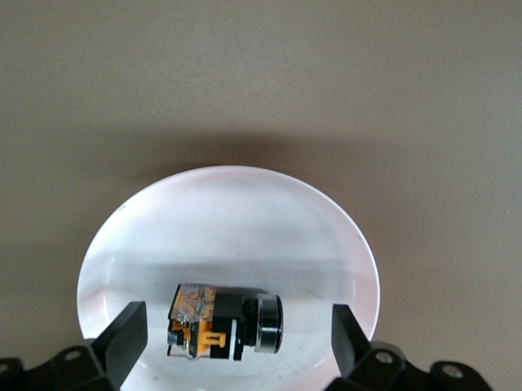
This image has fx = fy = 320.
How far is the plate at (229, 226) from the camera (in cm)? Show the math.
Real span ≈ 17.9 cm
Edges: (79, 278), (378, 278)
Span in pixels = 378 - 79 = 299 px
Distance from the camera = focal length · real span / span in pixels = 320 · 17.9 / 299 = 19.2 cm
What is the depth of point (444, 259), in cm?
21.9
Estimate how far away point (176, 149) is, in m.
0.187
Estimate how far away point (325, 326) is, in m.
0.221
